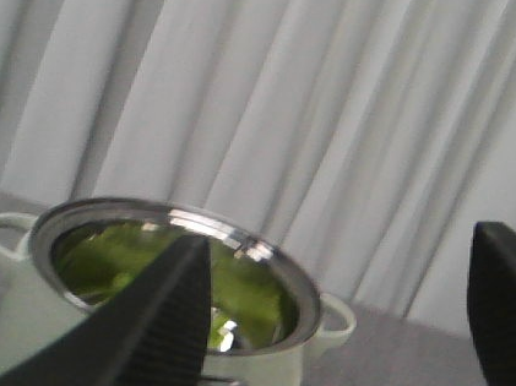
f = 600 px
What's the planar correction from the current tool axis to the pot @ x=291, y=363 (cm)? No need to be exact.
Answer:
3 centimeters to the left and 26 centimeters down
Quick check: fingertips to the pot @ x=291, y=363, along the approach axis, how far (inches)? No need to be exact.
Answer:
Approx. 10 inches
